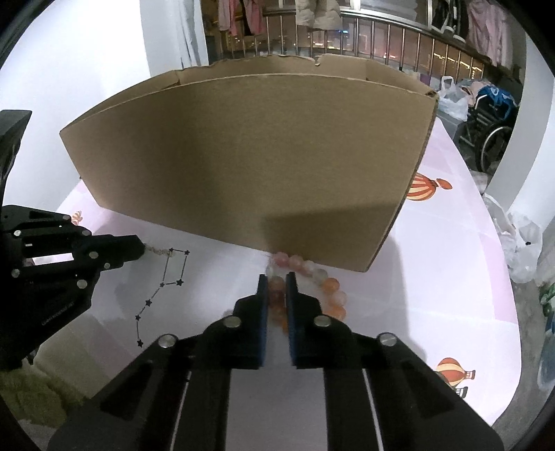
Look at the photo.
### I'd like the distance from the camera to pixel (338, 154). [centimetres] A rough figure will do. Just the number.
7

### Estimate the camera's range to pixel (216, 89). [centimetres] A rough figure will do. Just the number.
6

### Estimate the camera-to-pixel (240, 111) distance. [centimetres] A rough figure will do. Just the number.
7

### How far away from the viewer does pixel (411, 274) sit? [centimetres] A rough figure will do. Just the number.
13

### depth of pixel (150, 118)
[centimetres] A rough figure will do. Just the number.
8

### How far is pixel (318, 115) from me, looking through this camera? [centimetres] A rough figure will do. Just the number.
6

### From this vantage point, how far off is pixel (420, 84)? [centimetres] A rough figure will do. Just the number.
6

